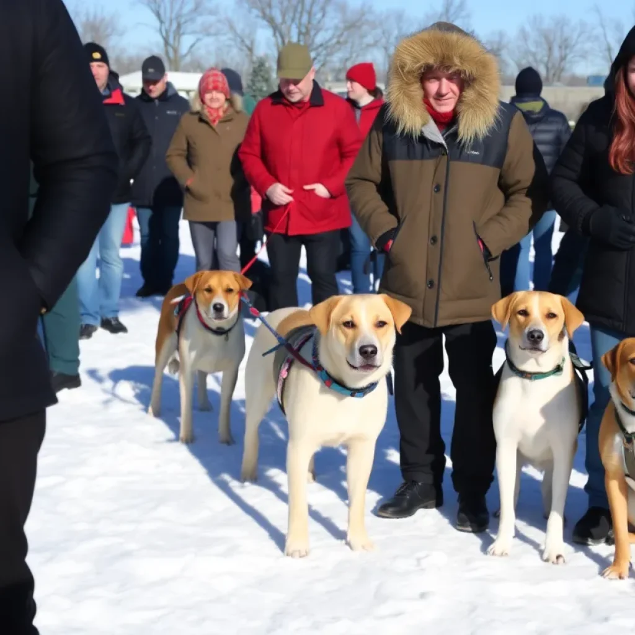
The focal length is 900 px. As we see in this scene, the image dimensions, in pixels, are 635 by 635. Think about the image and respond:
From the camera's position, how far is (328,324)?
3.71 meters

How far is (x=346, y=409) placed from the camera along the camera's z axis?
12.3ft

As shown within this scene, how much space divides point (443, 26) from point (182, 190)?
541cm

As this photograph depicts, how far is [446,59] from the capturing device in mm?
3822

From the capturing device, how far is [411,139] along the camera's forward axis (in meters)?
3.96

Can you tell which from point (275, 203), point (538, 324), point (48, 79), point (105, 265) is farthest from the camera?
point (105, 265)

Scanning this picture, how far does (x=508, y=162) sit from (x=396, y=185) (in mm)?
498

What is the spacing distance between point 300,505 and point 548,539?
105cm

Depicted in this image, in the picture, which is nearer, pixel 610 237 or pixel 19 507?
pixel 19 507

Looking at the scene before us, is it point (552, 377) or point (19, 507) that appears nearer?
point (19, 507)

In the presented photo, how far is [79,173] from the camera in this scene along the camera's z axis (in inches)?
69.1

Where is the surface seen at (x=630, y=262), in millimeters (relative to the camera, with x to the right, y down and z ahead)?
(1273, -223, 3658)

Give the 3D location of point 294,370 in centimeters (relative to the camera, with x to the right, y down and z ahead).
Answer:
(-10, 23, 393)

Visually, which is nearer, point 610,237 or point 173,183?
point 610,237

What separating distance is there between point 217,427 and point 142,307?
399 centimetres

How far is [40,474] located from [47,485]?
8.2 inches

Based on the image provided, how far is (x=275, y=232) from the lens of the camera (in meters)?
6.48

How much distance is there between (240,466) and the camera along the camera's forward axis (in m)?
5.07

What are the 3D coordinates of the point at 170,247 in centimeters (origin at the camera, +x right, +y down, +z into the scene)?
(-157, -75, 963)

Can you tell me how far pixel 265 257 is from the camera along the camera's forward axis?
41.0 feet

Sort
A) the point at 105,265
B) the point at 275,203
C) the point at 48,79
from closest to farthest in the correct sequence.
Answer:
the point at 48,79 < the point at 275,203 < the point at 105,265

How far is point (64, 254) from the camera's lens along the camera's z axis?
1.72 meters

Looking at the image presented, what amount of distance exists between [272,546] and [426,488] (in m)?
0.86
